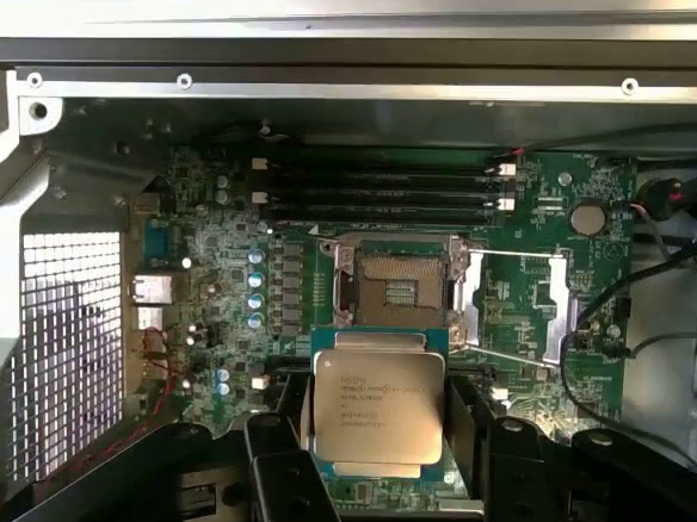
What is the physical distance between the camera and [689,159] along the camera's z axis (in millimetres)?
298

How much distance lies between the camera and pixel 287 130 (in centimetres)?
28.2

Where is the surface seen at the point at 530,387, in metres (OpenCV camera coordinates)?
(0.118, 0.083, 0.306)

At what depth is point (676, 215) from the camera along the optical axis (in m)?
0.312

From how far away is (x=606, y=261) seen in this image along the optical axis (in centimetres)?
29.8

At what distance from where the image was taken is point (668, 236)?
311mm

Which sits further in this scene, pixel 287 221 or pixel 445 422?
pixel 287 221

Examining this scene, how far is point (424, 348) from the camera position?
0.468 ft

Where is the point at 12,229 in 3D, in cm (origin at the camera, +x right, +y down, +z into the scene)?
(-12.5, -1.2, 17.2)

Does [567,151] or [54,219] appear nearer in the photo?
[54,219]

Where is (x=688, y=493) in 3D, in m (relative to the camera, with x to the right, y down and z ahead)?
(0.058, 0.040, 0.081)

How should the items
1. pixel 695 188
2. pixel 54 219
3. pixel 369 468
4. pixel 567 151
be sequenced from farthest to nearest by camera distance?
pixel 567 151 > pixel 695 188 > pixel 54 219 > pixel 369 468

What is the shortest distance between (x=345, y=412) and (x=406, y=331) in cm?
3.1

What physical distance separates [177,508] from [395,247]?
0.744 ft

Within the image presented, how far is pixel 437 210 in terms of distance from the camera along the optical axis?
0.299 metres

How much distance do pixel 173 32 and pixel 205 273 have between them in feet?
0.616

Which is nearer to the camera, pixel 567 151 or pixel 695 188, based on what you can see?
pixel 695 188

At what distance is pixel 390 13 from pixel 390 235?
6.66 inches

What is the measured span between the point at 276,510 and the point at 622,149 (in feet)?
0.966

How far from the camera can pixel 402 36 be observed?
0.471 feet

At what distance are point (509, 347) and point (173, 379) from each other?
0.222m

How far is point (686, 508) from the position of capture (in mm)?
77

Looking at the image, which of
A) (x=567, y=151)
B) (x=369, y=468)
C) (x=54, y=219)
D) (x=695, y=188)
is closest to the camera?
(x=369, y=468)
